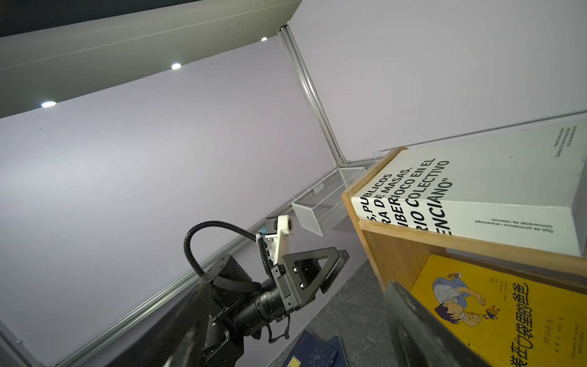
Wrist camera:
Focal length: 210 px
Input: Would you need to subtract from the yellow book at (520, 320)'s x-coordinate to reach the centre's x?
Output: Yes
Input: If you were moving the yellow book at (520, 320) instead, would you move it right or left, as the camera sees it, to put it dead centre?
Output: Left
Input: In a camera coordinate system whose z axis points into the scene, would the thick white book at (498, 187) sit at a higher z than the yellow book at (520, 320)?
Output: No
Input: On a centred gripper, which side is a bumper pad against the thick white book at (498, 187) least needed, right or left?
Output: Left
Input: Between the thick white book at (498, 187) and the image centre, which has the smaller pixel x-coordinate, the centre or the object?
Output: The centre
